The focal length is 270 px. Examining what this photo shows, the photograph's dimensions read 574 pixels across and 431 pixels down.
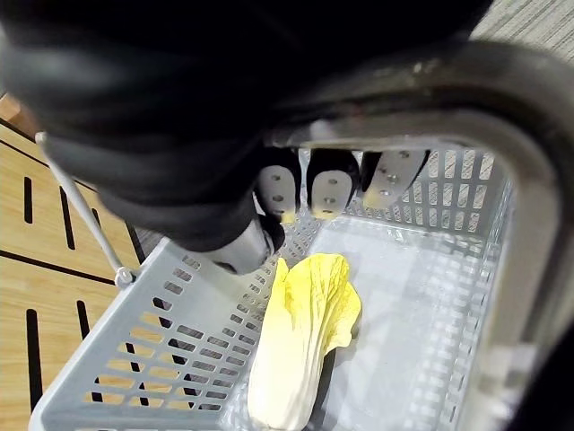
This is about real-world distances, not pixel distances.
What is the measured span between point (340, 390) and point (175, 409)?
0.531 feet

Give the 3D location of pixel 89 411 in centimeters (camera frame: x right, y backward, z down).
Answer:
(-13.9, -19.4, 13.5)

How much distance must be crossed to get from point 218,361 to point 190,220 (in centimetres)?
25.5

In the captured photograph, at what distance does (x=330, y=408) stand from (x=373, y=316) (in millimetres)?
102

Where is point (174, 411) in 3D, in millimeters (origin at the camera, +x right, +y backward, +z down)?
(-99, -254, 175)

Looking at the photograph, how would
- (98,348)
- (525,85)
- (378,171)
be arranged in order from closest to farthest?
(525,85)
(378,171)
(98,348)

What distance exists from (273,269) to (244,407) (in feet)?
0.502

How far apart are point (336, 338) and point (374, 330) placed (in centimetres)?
4.5

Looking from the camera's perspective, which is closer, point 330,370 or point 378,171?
point 378,171

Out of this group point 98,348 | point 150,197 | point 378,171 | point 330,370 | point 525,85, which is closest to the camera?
point 525,85

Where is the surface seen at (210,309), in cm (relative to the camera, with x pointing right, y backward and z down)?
(-6.4, -24.9, 7.7)

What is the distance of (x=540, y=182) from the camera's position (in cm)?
4.1

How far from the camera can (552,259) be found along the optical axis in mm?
41

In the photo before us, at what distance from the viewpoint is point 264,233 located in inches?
3.94

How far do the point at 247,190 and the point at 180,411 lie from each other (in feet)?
0.912

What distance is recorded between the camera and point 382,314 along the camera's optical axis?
295 mm

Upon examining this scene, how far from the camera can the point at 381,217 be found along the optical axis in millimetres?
341

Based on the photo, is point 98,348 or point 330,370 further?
point 330,370

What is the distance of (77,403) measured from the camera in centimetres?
18.9

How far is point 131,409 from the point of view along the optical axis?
0.221 m

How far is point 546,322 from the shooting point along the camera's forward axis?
42mm

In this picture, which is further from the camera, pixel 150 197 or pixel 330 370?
pixel 330 370

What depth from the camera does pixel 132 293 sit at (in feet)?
0.675
